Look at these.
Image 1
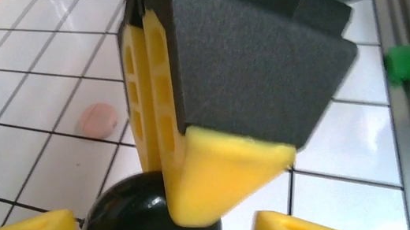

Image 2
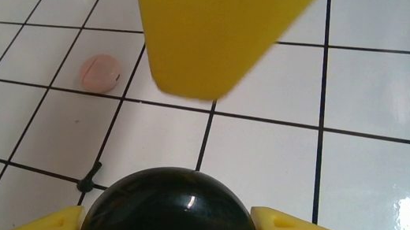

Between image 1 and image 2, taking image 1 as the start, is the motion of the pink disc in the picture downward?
no
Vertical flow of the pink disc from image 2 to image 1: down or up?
down
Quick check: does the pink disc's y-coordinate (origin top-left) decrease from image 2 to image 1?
no
